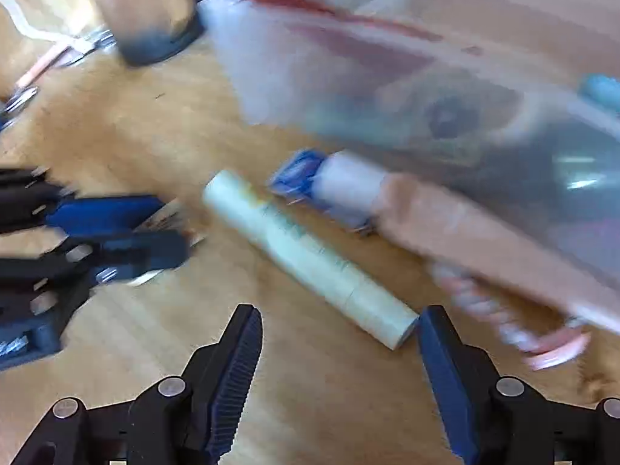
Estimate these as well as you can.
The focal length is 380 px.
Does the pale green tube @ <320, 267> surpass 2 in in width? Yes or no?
No.
